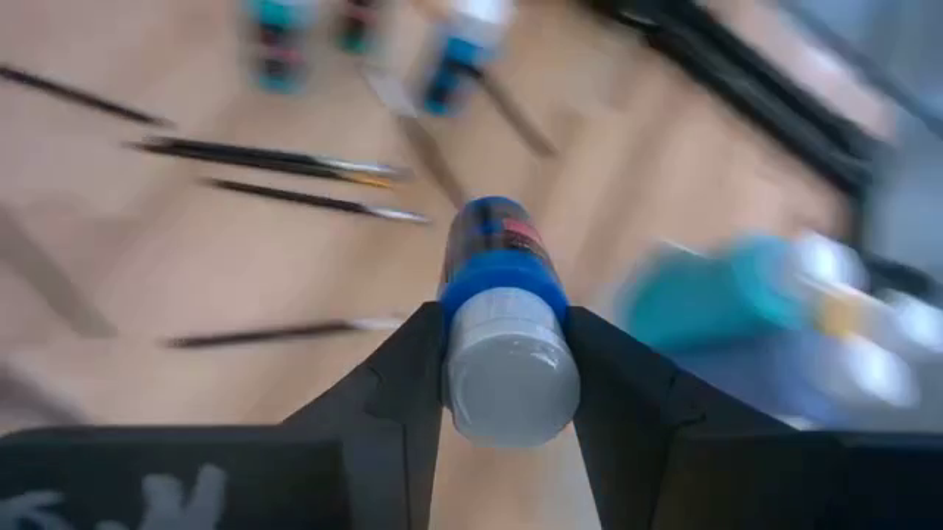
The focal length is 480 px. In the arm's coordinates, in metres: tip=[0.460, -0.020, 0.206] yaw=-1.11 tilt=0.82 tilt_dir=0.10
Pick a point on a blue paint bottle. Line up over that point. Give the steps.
Blue paint bottle: at (501, 273)
Where the gripper would land: (513, 348)
Error right in the image: about -0.008 m
Error up in the image: about 0.013 m
Image right, in the arm's axes = (cos(yaw), sin(yaw)) = (cos(-1.11), sin(-1.11)) = (0.445, -0.896)
Image up, in the arm's axes = (-sin(yaw), cos(yaw)) = (0.896, 0.445)
Move = error right * image right + error up * image up = -0.008 * (0.445, -0.896) + 0.013 * (0.896, 0.445) = (0.008, 0.013) m
New position = tip + move = (0.460, -0.020) + (0.008, 0.013) = (0.468, -0.007) m
Length of the move = sqrt(0.008^2 + 0.013^2) = 0.015 m
Lined up before the move (within 0.02 m)? 0.015 < 0.02, so yes
